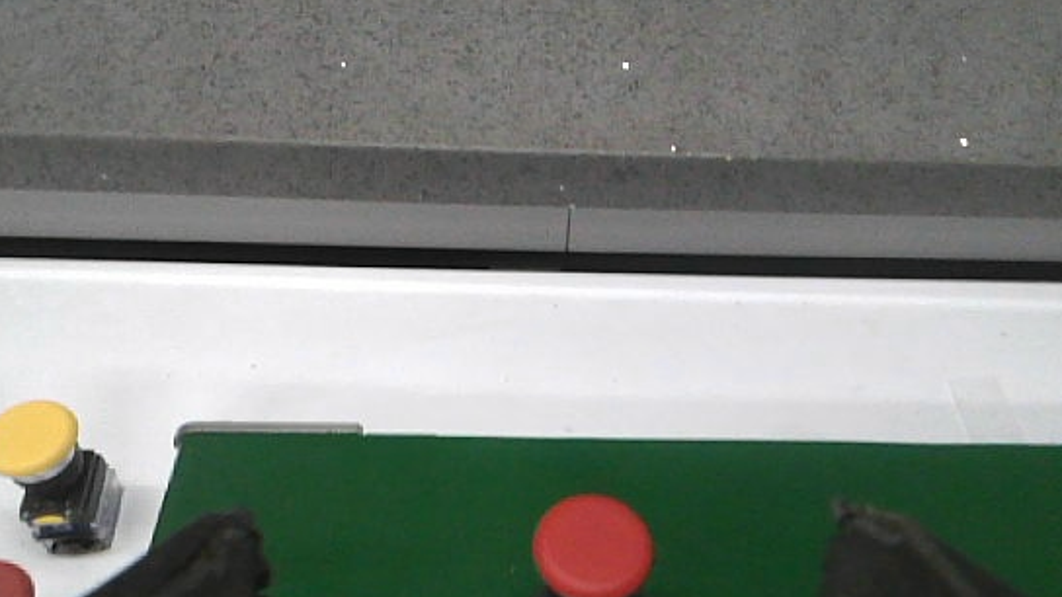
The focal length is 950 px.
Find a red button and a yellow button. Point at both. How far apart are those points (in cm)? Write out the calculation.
Red button: pixel (590, 545), depth: about 30.7 cm
Yellow button: pixel (30, 437), depth: about 39.7 cm
Offset in the image plane: about 22.8 cm
Depth offset = 39.7 - 30.7 = 9.0 cm
Total distance = sqrt(offset in the image plane^2 + depth offset^2) = sqrt(22.8^2 + 9.0^2) = 24.5 cm
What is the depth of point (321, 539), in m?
0.38
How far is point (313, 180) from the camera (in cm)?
51.2
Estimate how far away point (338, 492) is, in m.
0.39
